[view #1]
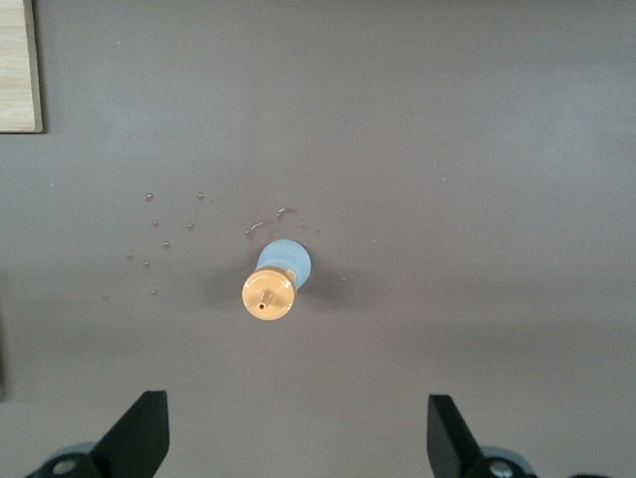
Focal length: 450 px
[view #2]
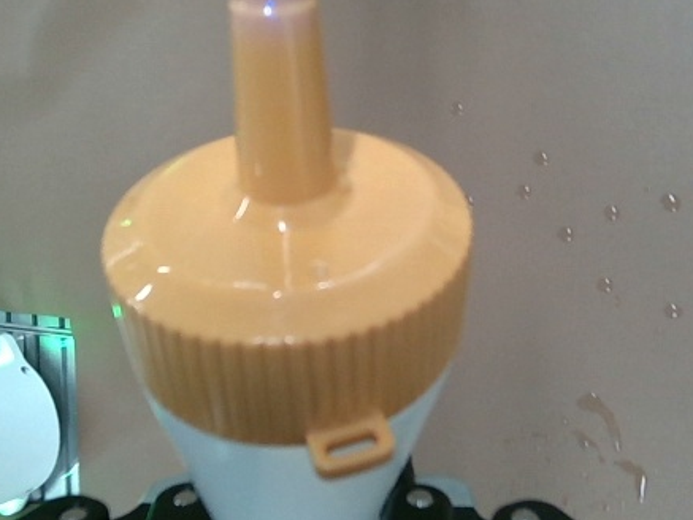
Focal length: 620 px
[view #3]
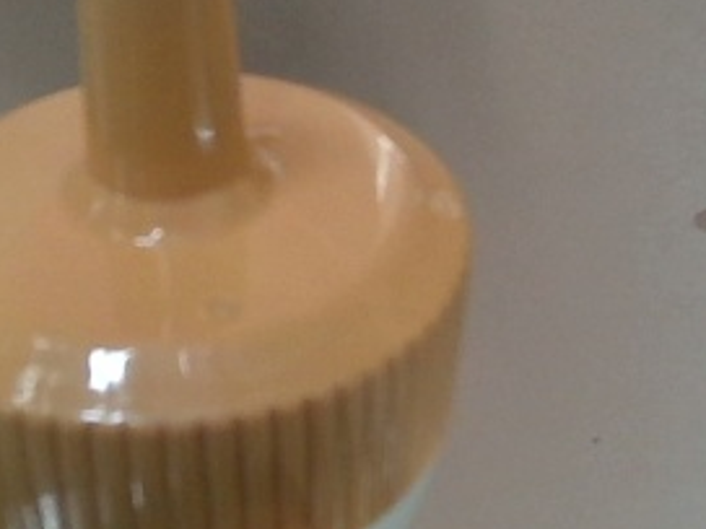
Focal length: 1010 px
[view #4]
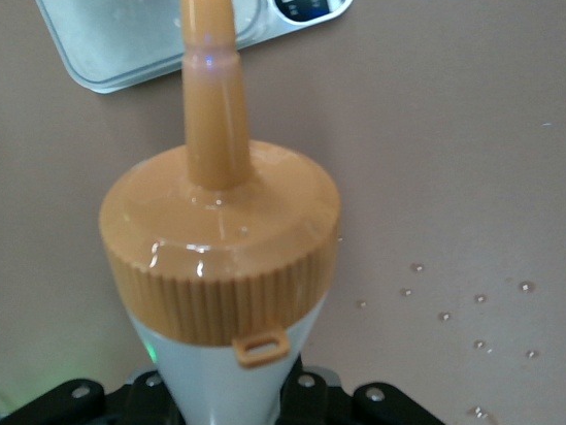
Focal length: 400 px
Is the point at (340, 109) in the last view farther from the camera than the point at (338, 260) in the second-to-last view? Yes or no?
Yes
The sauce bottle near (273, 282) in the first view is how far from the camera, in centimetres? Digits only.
44.9
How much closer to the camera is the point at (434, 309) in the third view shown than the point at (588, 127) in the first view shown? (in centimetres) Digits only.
28.8
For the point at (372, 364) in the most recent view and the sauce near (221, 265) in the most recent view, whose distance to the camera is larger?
point at (372, 364) in the most recent view
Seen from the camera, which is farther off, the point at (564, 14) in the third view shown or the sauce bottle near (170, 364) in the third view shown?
point at (564, 14) in the third view shown
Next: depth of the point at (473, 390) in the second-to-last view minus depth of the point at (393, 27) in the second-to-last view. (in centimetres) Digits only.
10.5
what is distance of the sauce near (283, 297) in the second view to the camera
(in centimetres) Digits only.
6.8
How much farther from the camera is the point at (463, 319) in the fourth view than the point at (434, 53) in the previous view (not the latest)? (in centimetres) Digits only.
7.0
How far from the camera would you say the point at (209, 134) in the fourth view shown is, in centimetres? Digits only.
7.5
